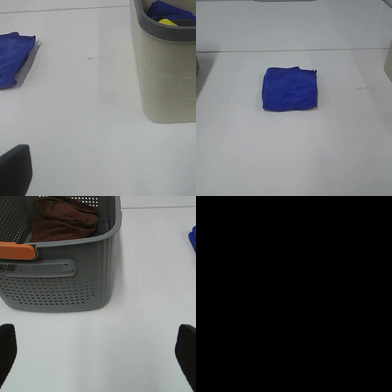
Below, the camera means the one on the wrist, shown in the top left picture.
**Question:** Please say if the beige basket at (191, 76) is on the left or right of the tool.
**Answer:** right

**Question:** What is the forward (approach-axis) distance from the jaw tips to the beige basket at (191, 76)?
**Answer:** 202 mm

